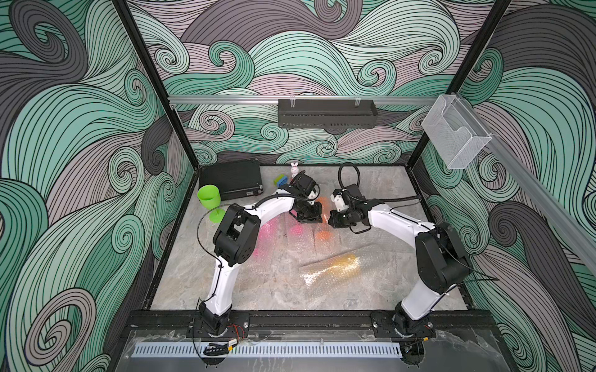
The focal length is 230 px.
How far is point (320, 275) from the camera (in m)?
0.78
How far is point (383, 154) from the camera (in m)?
1.23
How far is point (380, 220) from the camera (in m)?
0.62
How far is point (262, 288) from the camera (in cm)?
82.7
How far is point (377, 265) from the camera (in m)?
0.81
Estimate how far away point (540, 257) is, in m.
0.63
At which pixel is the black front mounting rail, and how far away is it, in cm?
(444, 320), 76.2 cm
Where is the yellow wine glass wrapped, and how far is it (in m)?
(349, 265), 0.795 m
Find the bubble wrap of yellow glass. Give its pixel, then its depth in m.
(366, 269), 0.803 m
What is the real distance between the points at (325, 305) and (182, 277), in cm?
54.2
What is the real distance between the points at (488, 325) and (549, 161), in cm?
56.1
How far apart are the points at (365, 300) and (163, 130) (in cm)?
106.0
